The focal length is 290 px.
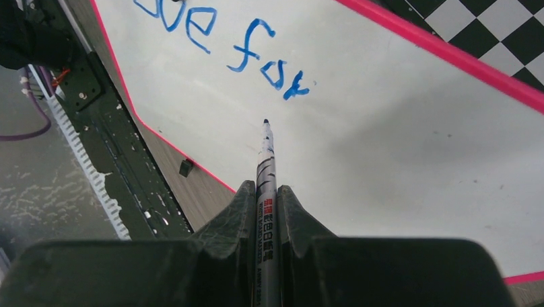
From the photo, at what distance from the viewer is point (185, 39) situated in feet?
0.762

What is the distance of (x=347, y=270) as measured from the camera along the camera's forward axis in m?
0.032

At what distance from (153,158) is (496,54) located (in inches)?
18.43

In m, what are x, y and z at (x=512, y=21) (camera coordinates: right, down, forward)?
(0.250, -0.138, 0.298)

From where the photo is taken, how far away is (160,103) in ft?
1.113

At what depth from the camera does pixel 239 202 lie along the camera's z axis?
0.113 metres

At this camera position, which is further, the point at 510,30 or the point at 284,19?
the point at 510,30

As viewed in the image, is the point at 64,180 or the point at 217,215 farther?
the point at 64,180

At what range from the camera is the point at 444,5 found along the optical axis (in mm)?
314

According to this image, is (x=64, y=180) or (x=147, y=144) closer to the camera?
(x=147, y=144)

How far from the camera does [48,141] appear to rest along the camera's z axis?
510 millimetres

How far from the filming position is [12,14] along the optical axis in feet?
1.210

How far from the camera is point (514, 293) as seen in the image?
0.334 metres

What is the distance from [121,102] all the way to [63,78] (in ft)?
0.371

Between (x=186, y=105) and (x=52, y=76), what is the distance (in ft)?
1.176

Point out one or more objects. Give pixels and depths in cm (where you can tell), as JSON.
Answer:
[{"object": "blue lettering", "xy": [279, 80]}, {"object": "board", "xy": [396, 125]}, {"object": "silver marker", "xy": [266, 172], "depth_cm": 13.6}]

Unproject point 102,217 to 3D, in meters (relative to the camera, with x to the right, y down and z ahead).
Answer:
(-0.287, 0.109, 0.491)

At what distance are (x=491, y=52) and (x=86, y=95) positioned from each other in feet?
1.837
